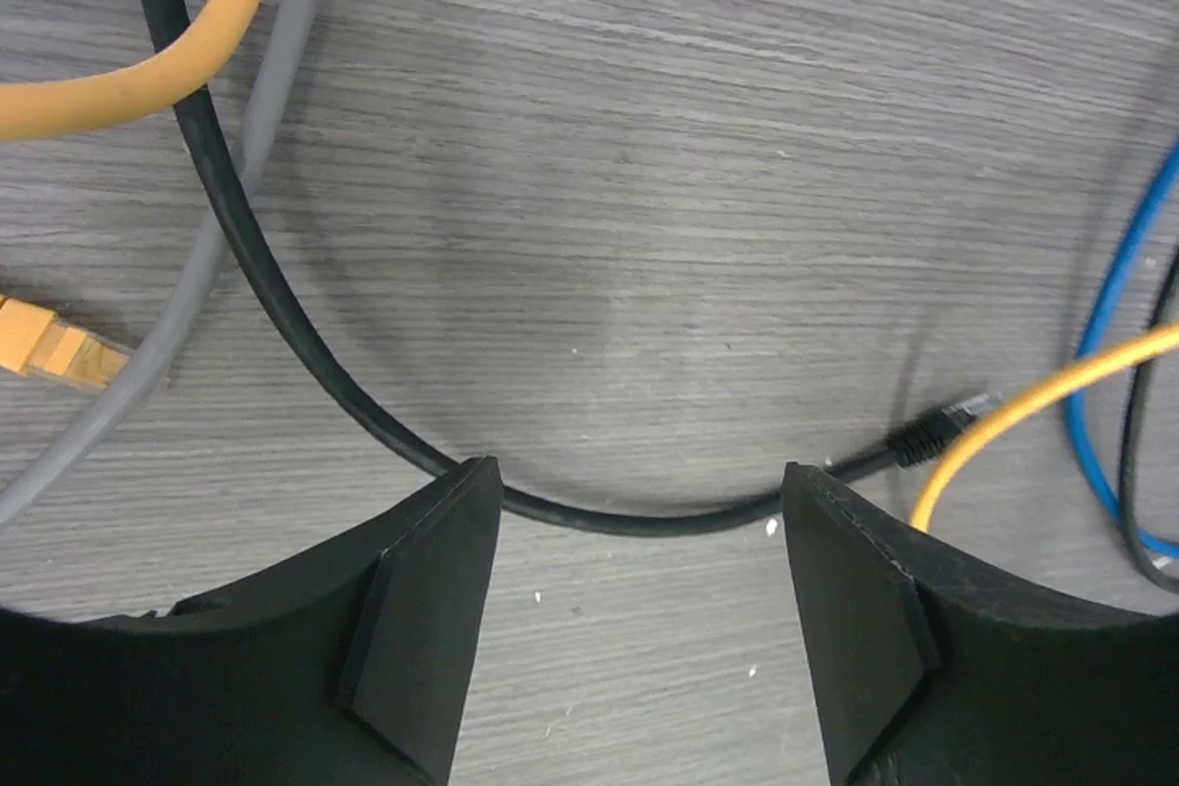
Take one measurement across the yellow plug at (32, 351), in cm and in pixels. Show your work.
Real size ≈ 1.3 cm
Edge pixels: (25, 374), (46, 310)
Size in pixels = sqrt((46 - 25)^2 + (374 - 310)^2) = 67 px
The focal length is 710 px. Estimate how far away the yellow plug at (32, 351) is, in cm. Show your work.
Distance from the camera = focal length * real size / size in pixels = 710 * 1.3 / 67 = 13.8 cm
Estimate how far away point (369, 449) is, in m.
0.181
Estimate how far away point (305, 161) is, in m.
0.153
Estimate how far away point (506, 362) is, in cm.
18.6
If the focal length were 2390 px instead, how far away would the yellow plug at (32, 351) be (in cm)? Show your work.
Distance from the camera = focal length * real size / size in pixels = 2390 * 1.3 / 67 = 46.4 cm
